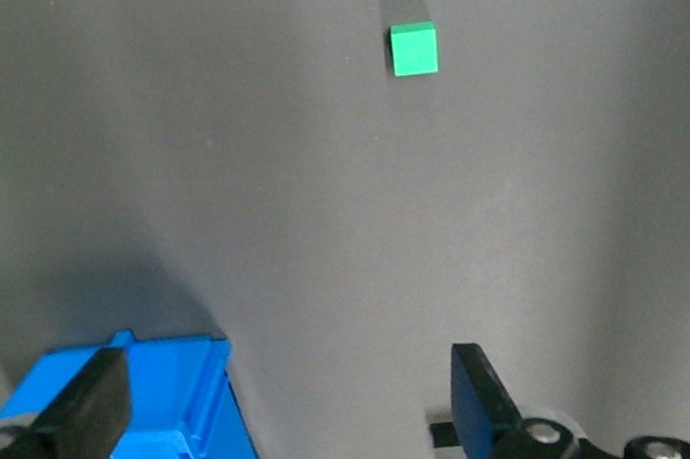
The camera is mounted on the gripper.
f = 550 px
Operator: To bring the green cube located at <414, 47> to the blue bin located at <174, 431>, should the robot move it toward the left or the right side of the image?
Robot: Left.
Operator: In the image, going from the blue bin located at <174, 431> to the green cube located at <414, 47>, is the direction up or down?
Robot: Up.
